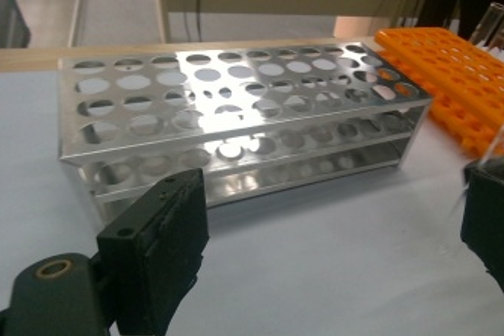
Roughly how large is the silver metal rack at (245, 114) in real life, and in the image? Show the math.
True span ≈ 24.0 cm
Edge pixels: (61, 135), (422, 117)
Apparent span = √((422 − 61)² + (135 − 117)²) = 361 px
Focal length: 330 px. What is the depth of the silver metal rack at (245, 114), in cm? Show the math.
Distance = focal length × true span ÷ apparent span = 330 × 24.0 ÷ 361 = 21.9 cm
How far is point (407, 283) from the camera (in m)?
0.218
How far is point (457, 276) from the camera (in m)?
0.227
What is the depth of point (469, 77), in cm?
35.3
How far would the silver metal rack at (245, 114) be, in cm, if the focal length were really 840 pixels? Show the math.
Distance = focal length × true span ÷ apparent span = 840 × 24.0 ÷ 361 = 55.8 cm
